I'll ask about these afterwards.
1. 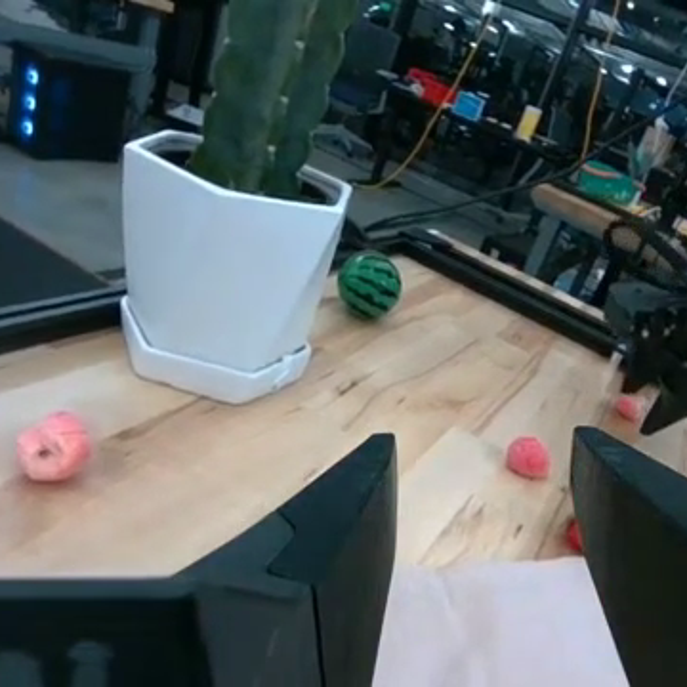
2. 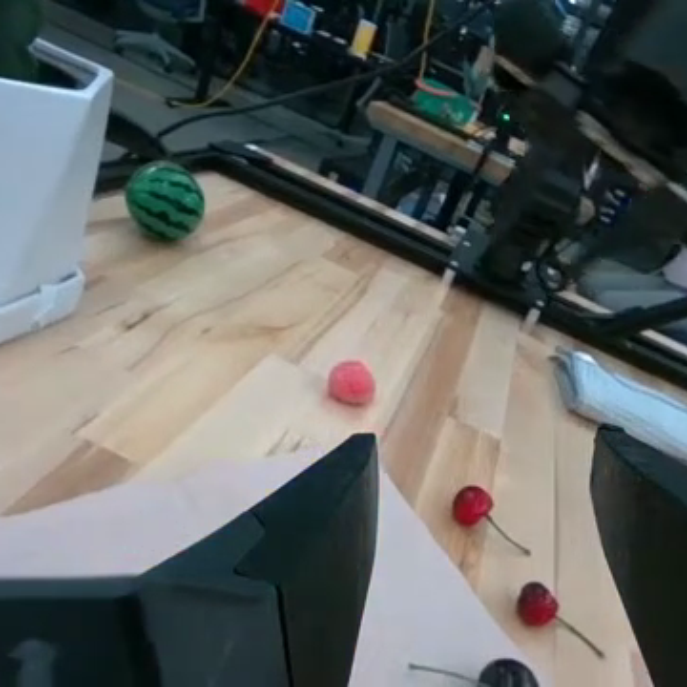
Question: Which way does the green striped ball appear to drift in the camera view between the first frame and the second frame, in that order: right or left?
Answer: left

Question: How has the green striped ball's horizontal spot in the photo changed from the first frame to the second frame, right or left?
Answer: left

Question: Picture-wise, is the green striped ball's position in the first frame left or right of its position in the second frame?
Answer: right

